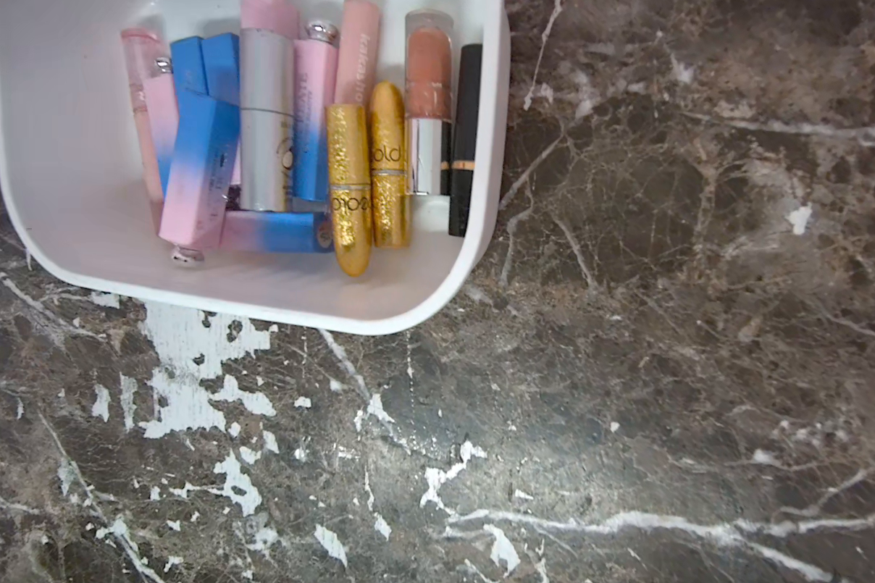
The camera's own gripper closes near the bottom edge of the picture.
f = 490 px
Looking down the gripper's axis, the fingertips are behind the gold glitter tube at 346,124 by 16.9 centimeters.
In image space, the end effector points at the gold glitter tube at 346,124 after moving up.
The lateral shift required before the jaws line up with the gold glitter tube at 346,124 is 6.9 centimeters to the left.
